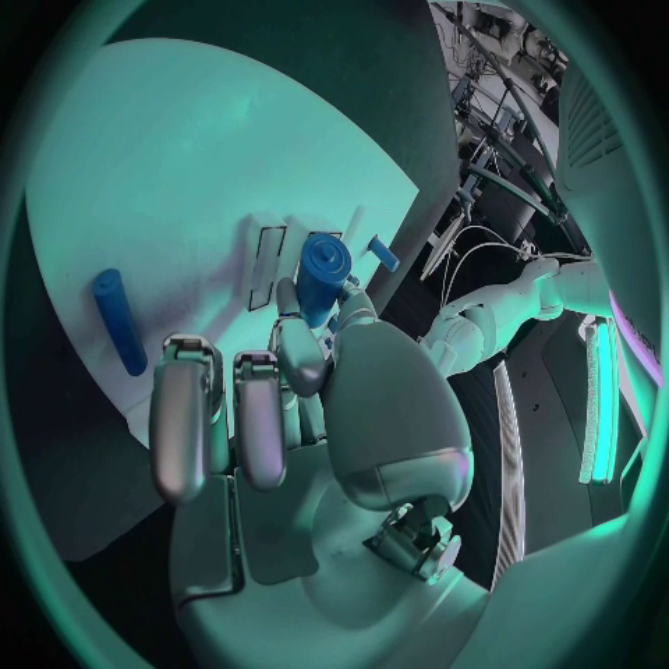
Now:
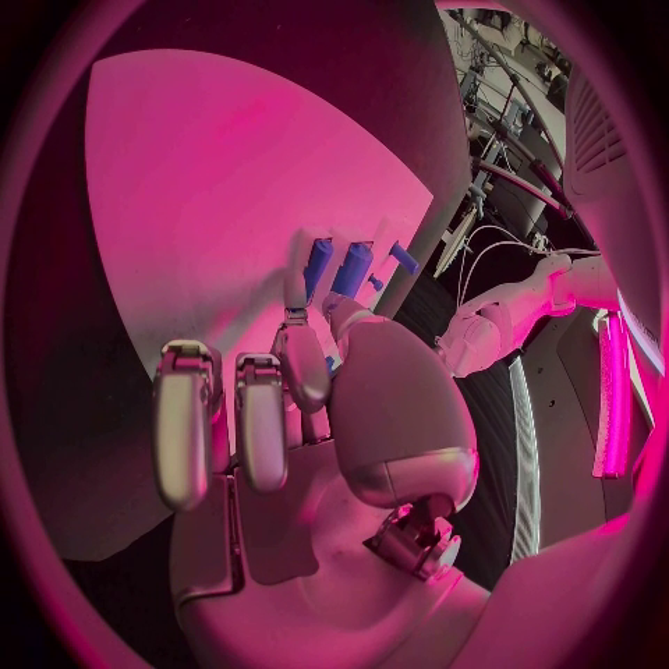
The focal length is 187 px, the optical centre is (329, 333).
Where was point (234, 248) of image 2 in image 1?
[171, 237]
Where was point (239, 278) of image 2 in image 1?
[179, 270]
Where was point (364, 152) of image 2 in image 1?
[331, 129]
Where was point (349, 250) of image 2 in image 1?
[309, 240]
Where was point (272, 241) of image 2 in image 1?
[216, 229]
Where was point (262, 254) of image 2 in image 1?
[205, 243]
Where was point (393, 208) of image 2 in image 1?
[371, 199]
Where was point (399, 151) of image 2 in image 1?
[376, 134]
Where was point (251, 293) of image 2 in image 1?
[197, 287]
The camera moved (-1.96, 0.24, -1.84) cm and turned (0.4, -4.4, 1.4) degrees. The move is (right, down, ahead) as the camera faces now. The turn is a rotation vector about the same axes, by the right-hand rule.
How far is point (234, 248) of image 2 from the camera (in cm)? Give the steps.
Same point in image 1: (171, 237)
Lens distortion: too large to triangulate
Estimated depth ≈ 9.0 cm
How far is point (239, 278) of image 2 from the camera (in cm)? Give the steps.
Same point in image 1: (179, 270)
Lens distortion: too large to triangulate
Estimated depth ≈ 10.4 cm
